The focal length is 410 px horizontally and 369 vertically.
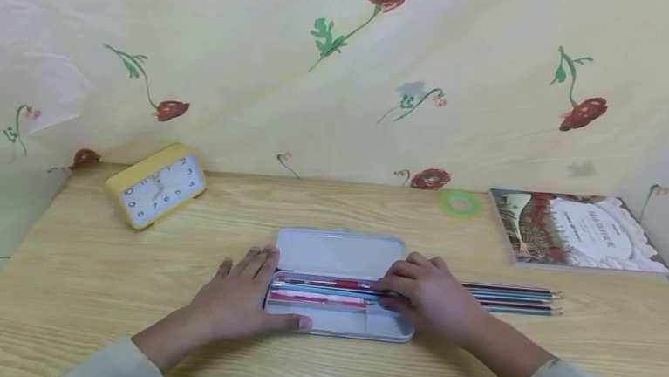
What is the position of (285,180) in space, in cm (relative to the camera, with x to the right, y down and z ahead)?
(-9.1, -1.6, 76.4)

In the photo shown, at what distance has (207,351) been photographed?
52.7 cm

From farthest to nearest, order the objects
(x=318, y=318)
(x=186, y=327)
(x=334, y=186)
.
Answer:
1. (x=334, y=186)
2. (x=318, y=318)
3. (x=186, y=327)

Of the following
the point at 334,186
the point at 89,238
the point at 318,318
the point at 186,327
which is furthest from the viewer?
the point at 334,186

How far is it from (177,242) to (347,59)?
0.404 m

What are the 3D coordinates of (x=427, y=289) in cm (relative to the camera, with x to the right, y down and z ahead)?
(11.0, 13.3, 49.9)

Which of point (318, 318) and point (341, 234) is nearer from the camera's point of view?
point (318, 318)

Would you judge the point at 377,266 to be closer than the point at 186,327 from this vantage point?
No

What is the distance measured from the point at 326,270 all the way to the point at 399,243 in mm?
131

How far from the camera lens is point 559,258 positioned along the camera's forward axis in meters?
0.658

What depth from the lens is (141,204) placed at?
633 mm

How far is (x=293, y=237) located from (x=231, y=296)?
0.181m

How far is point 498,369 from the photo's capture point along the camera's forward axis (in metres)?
0.454

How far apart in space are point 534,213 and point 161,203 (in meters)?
0.627

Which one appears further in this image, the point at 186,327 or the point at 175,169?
the point at 175,169

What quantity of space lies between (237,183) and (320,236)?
20.6cm

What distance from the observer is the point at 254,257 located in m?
0.617

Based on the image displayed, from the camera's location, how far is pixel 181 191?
0.687 meters

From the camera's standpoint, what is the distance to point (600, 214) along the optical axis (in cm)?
73.4

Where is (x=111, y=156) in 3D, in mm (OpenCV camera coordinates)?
(-415, -65, 740)

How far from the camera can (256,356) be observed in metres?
0.527

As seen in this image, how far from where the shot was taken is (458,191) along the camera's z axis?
0.764 meters

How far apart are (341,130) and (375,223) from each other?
0.585 feet
